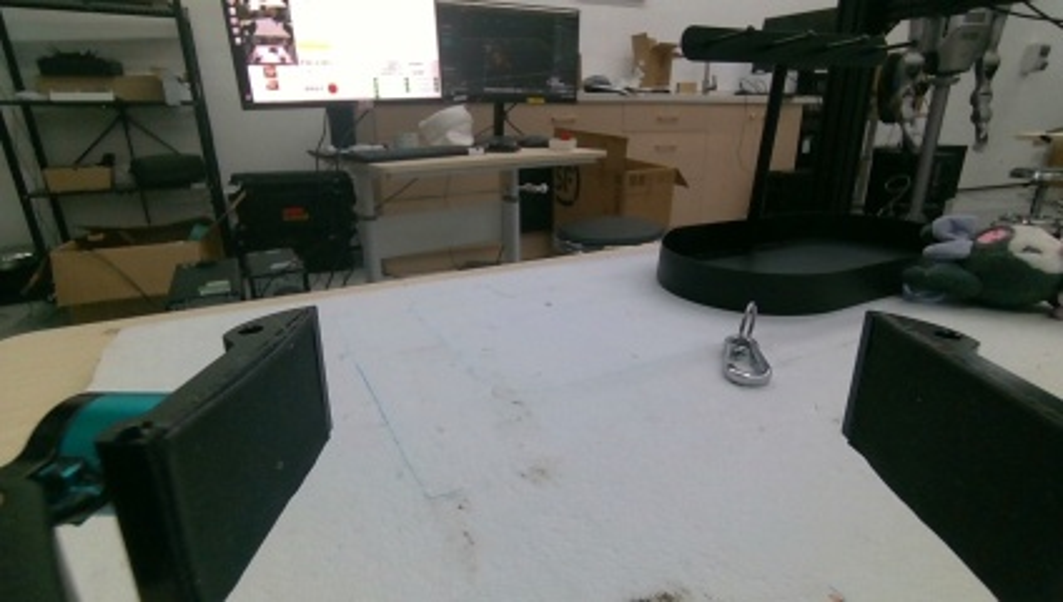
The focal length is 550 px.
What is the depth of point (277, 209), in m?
2.49
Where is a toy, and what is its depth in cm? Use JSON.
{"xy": [994, 267], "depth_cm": 37.3}
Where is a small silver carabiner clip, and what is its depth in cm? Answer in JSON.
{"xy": [748, 369], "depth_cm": 29.5}
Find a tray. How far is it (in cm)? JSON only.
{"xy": [788, 257], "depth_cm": 51.2}
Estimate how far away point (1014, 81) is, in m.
3.51
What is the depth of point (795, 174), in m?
2.79
